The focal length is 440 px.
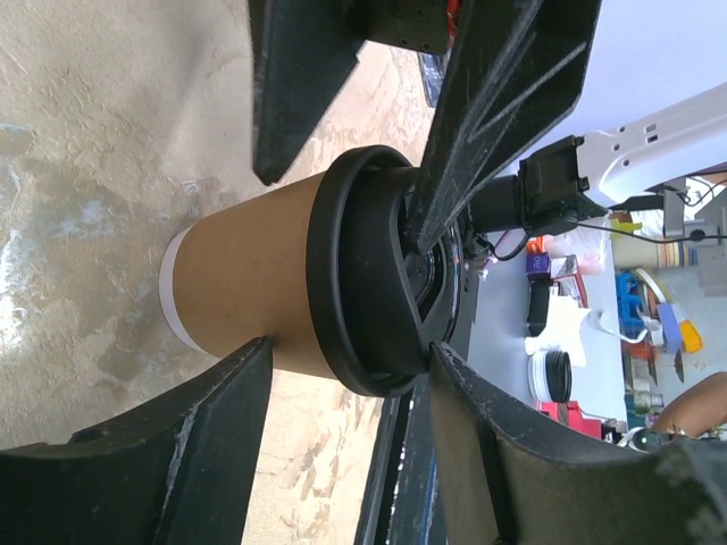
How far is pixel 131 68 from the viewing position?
17.6cm

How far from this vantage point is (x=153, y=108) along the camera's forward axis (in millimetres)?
184

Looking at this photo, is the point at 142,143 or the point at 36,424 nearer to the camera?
the point at 36,424

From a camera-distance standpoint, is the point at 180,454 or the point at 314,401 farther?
the point at 314,401

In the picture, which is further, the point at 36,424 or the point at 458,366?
the point at 36,424

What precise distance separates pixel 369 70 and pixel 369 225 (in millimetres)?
279

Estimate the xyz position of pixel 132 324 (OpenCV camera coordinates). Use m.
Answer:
(-0.091, 0.018, 0.168)

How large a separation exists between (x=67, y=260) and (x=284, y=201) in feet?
0.255

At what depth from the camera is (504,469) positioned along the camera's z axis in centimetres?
6.3

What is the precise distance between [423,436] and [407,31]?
321 mm

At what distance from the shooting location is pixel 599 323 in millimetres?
2422

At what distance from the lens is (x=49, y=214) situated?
146 mm

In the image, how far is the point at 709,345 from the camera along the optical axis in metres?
2.339

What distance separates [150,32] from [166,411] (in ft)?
0.565

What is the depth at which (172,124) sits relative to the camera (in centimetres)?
19.1

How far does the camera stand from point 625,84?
0.671m

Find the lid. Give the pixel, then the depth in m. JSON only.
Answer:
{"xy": [364, 285], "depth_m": 0.129}

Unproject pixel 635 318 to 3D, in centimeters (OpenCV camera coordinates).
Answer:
(149.5, 23.9, 248.0)
